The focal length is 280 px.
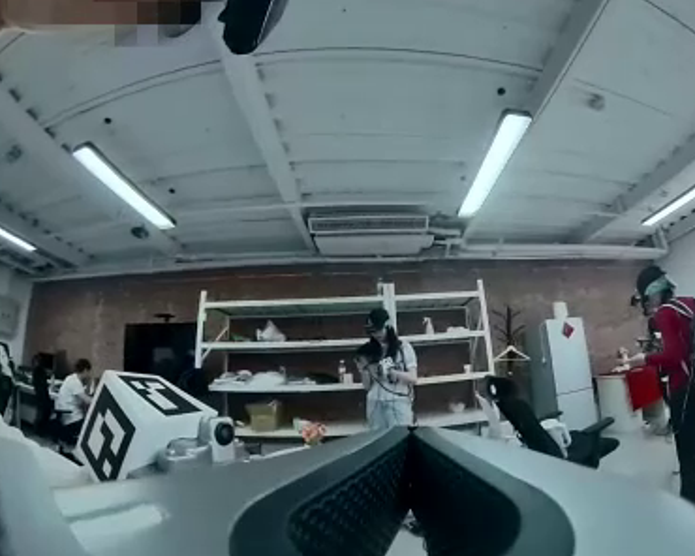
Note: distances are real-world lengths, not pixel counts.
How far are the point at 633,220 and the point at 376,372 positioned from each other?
165.53 inches

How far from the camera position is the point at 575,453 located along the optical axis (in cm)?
116.5

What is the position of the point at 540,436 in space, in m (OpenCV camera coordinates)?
(1.064, 0.936, 1.251)

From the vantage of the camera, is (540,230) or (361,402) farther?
(540,230)

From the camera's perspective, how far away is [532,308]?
3.24 metres

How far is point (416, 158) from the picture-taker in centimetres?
238.9

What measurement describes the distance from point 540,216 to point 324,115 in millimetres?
2900

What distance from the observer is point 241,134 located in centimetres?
219.6

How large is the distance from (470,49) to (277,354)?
3375mm

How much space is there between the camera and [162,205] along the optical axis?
312.6cm

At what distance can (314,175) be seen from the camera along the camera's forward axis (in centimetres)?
270.7

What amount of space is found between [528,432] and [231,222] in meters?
3.61

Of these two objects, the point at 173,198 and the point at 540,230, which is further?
the point at 540,230

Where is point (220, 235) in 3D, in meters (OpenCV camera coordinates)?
(-1.682, -0.551, 3.768)

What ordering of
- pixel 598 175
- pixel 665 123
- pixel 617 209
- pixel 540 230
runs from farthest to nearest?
pixel 540 230, pixel 617 209, pixel 598 175, pixel 665 123

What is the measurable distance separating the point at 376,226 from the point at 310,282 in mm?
1194

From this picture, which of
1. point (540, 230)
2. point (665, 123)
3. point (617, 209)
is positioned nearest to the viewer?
point (665, 123)

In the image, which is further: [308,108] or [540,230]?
[540,230]

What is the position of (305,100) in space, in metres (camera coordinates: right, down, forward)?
(-0.344, -1.246, 1.887)

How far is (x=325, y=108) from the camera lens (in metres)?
1.94

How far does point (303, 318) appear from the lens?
3.47 metres

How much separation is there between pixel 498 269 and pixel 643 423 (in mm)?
2789

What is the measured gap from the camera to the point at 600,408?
248.4 centimetres
